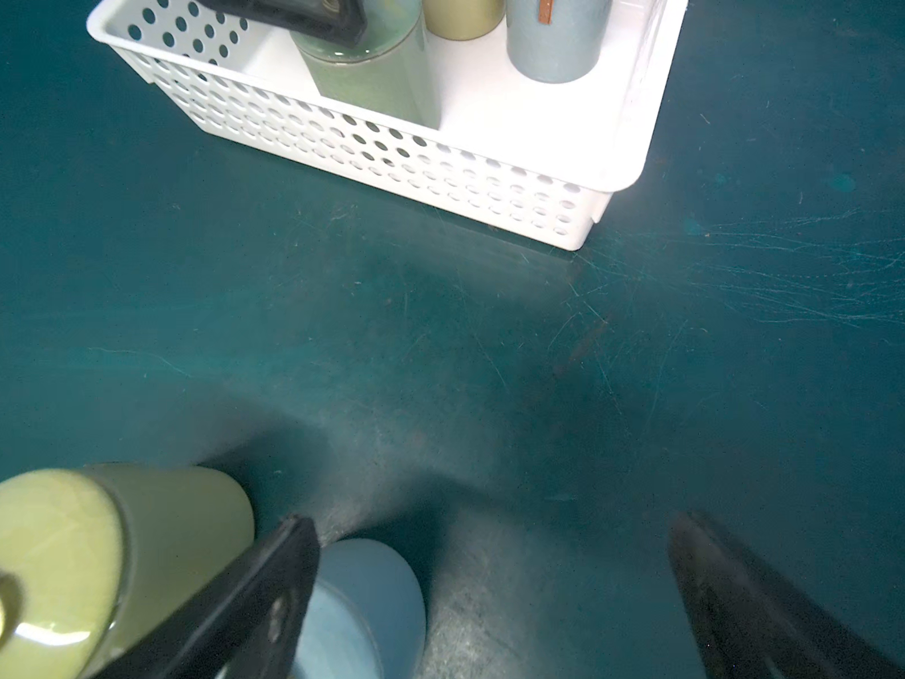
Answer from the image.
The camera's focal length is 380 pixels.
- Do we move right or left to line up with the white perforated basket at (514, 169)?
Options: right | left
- right
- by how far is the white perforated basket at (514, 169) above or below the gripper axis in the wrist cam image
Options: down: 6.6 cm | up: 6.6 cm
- up: 6.6 cm
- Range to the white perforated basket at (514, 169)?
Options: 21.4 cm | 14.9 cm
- 21.4 cm
